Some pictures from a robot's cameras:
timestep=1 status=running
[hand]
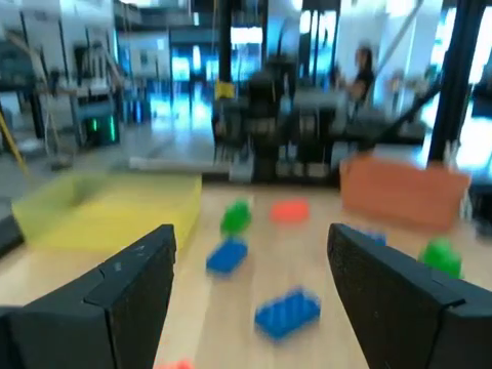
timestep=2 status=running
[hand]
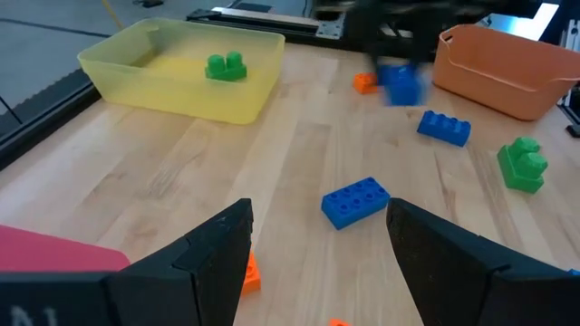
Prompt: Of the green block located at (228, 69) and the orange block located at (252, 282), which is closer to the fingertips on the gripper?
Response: orange block

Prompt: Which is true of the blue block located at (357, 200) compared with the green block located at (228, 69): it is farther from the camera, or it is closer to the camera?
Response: closer

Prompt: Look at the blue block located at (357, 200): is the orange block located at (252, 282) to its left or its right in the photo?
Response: left

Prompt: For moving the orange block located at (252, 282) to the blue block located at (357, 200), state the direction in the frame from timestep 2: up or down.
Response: up

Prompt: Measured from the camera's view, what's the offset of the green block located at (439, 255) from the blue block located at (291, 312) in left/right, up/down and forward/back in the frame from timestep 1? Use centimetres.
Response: right 19.7, up 4.1, forward 7.2

